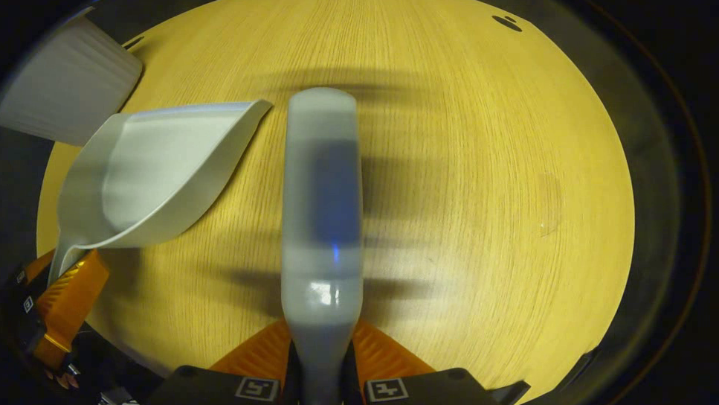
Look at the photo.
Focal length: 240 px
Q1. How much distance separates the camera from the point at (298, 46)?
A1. around 15.6 cm

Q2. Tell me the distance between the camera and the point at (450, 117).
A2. around 15.5 cm

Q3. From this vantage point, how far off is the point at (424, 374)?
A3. around 6.5 cm

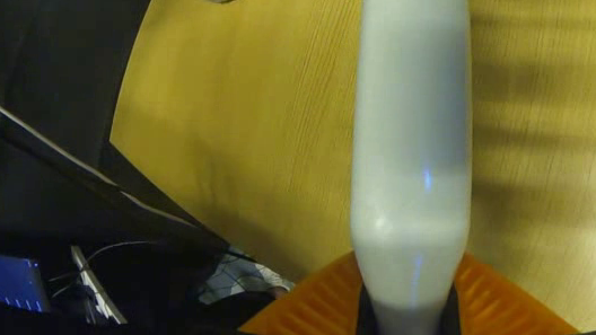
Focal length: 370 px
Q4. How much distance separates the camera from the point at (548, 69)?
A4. around 16.9 cm

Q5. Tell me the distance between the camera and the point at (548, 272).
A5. around 17.8 cm

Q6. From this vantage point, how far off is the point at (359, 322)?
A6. around 9.5 cm

